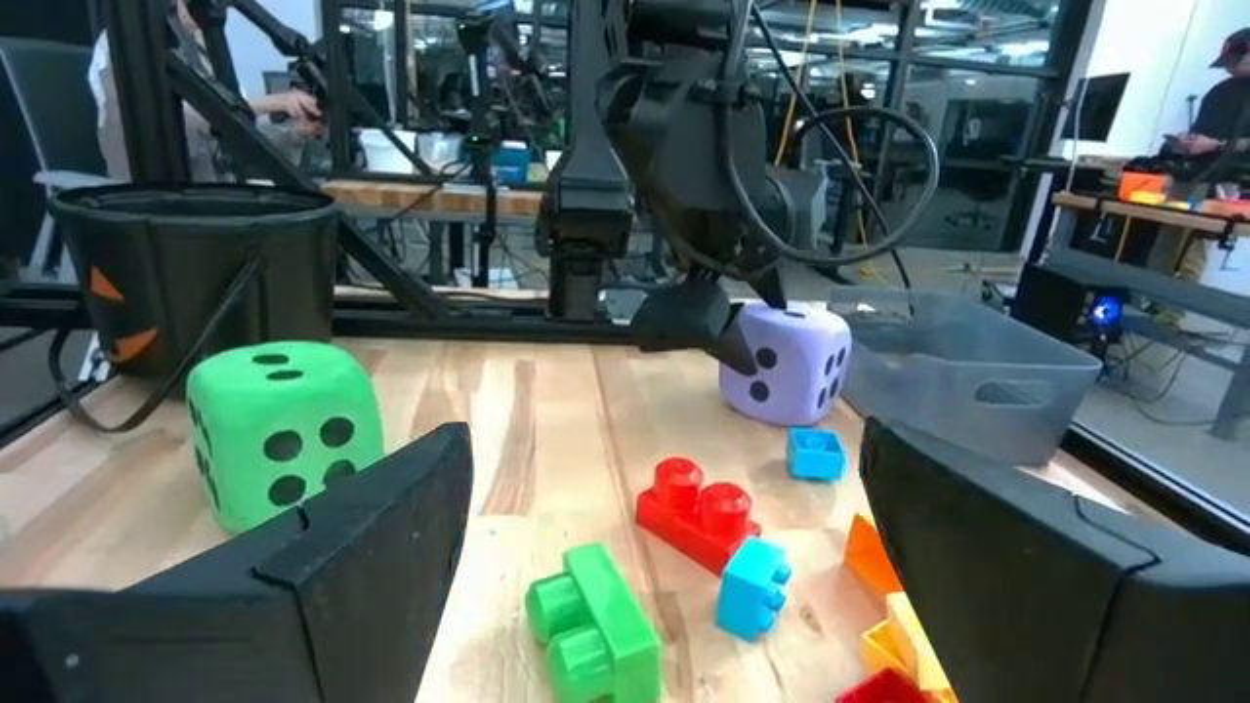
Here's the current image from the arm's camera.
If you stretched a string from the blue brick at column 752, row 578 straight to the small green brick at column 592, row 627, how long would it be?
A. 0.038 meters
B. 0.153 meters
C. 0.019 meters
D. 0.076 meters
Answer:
D
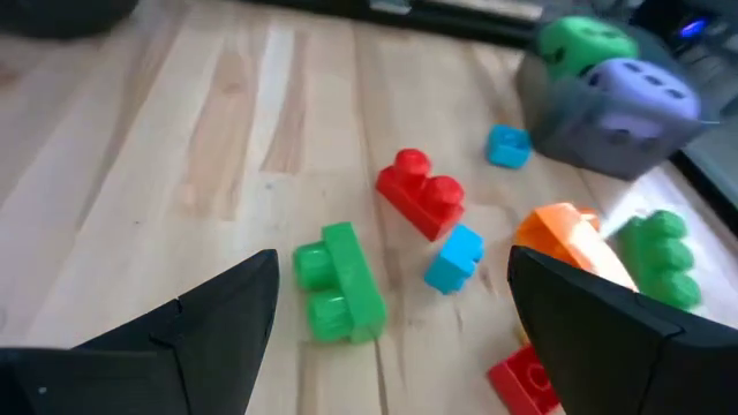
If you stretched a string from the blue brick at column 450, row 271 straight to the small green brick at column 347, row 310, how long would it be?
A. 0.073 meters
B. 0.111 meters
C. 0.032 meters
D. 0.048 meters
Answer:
A
